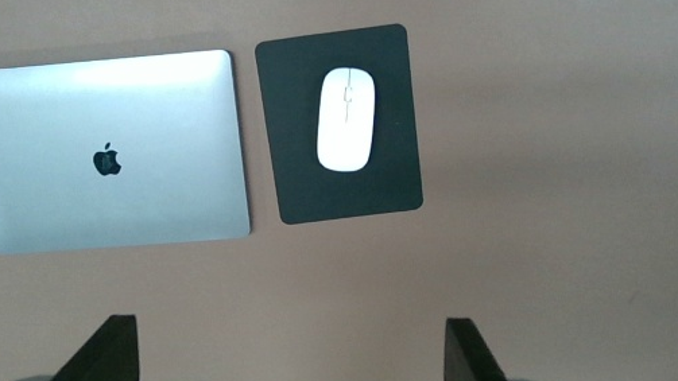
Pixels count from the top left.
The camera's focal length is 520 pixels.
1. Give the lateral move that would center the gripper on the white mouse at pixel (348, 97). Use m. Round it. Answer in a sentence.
Relative to the jaws, the side-to-side position of the white mouse at pixel (348, 97) is 0.04 m to the right.
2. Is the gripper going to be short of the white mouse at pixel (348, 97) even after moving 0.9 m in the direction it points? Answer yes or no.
no
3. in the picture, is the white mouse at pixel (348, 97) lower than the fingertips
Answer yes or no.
No.
